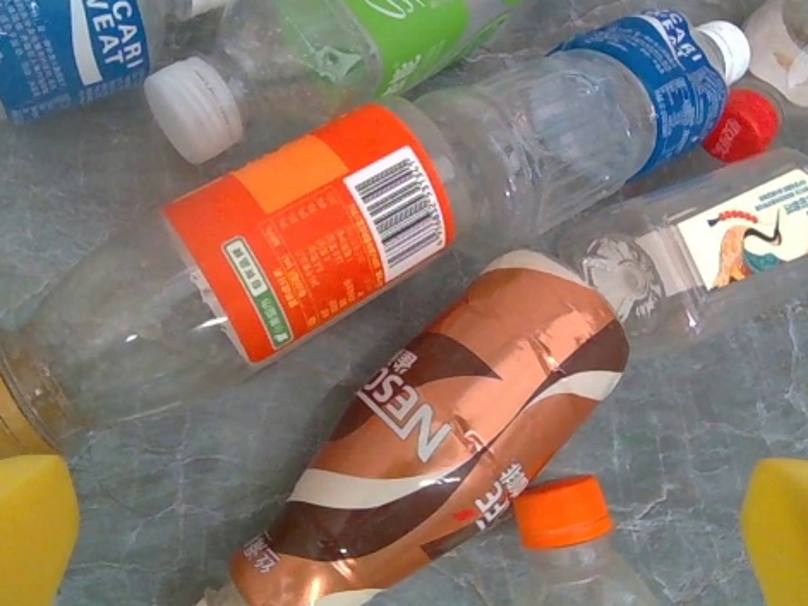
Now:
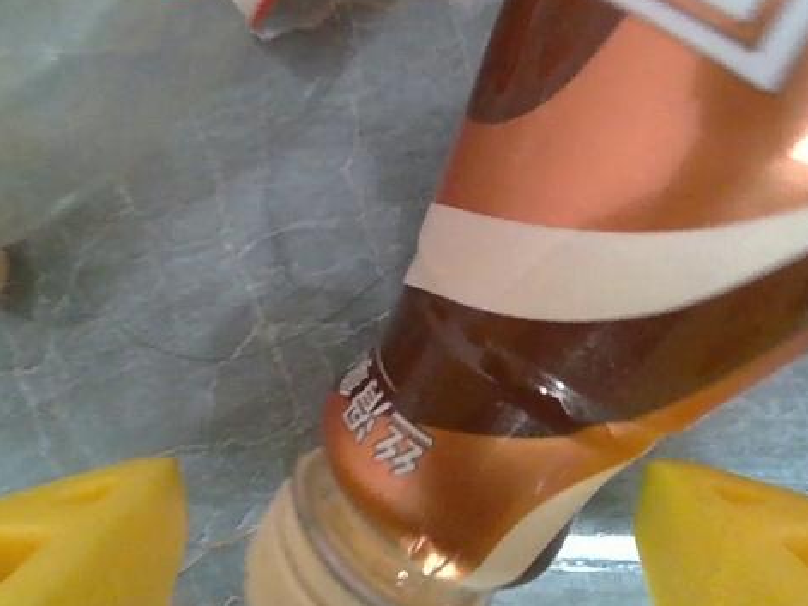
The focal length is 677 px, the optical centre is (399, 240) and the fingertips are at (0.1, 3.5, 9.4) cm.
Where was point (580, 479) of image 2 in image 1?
[332, 588]
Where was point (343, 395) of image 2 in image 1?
[246, 545]
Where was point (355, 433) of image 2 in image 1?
[248, 557]
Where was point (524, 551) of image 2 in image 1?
out of view
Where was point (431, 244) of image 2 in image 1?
[301, 481]
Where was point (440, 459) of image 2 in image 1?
[282, 568]
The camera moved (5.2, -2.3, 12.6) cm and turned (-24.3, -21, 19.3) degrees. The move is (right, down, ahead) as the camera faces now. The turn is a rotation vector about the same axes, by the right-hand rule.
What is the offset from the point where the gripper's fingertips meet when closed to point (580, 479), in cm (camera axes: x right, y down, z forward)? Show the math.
Match in image 1: (332, 588)
Lens distortion: small
With the camera's turn undone = (332, 588) rotated by (24.3, 21, -19.3) degrees = (644, 247)
Parallax in y = 247 - 479 = -232 px
Pixels from centre = 247 - 240 = 7 px
Depth = (focal length · move down - pixels from centre · move ahead) / parallax = (677 · (-2.3) - 7 · 12.6) / (-232) = (-1557.1 - 88.2) / (-232) = -1645.3 / (-232) = 7.1 cm
Right of the camera = (x - centre x) · depth / focal length = (580 - 399) · 7.1 / 677 = 1.9 cm
Down from the camera = (y - centre y) · depth / focal length = (479 - 240) · 7.1 / 677 = 2.5 cm
From the fingertips = (right, down, depth) - fingertips = (1.9, 2.5, 7.1) - (0.1, 3.5, 9.4) = (1.8, -1.0, -2.3) cm
Between the fingers? maybe
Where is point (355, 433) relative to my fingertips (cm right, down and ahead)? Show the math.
Match in image 1: (248, 557)
Lens distortion: small
With the camera's turn undone = (248, 557) rotated by (24.3, 21, -19.3) degrees = (558, 241)
Parallax in x = 558 - 355 = 203 px
Pixels from centre = 558 - 399 = 159 px
Depth = (focal length · move right - pixels from centre · move ahead) / parallax = (677 · 5.2 - 159 · 12.6) / 203 = (3520.4 - 2003.4) / 203 = 1517 / 203 = 7.5 cm
Right of the camera = (x - centre x) · depth / focal length = (355 - 399) · 7.5 / 677 = -0.5 cm
Down from the camera = (y - centre y) · depth / focal length = (433 - 240) · 7.5 / 677 = 2.1 cm
From the fingertips = (right, down, depth) - fingertips = (-0.5, 2.1, 7.5) - (0.1, 3.5, 9.4) = (-0.6, -1.4, -1.9) cm
Between the fingers? no
